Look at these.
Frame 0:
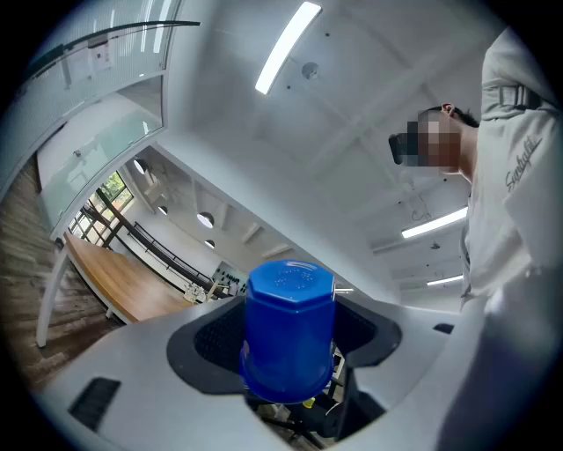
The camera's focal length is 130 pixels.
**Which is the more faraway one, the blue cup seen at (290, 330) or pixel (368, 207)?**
Pixel (368, 207).

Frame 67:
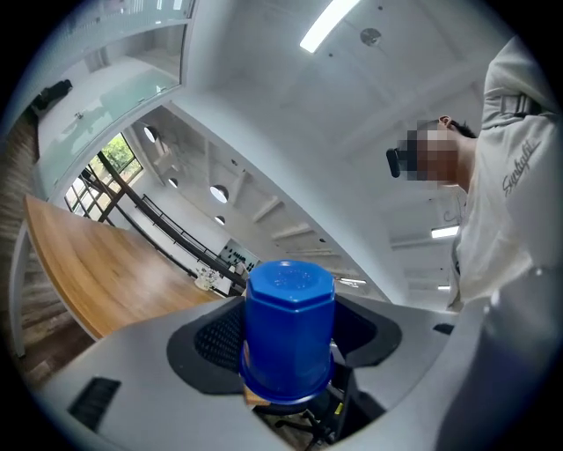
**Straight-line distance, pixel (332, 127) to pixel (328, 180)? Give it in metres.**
1.04 m.

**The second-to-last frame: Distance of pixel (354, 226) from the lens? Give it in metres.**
3.22 m.

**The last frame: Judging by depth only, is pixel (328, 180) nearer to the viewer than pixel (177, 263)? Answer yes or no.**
No.

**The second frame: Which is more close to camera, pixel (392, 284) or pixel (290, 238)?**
Pixel (392, 284).

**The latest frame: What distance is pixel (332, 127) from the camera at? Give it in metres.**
2.03 m.

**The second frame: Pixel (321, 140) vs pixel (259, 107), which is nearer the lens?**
Pixel (259, 107).

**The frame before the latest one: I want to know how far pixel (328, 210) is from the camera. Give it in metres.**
2.89 m.

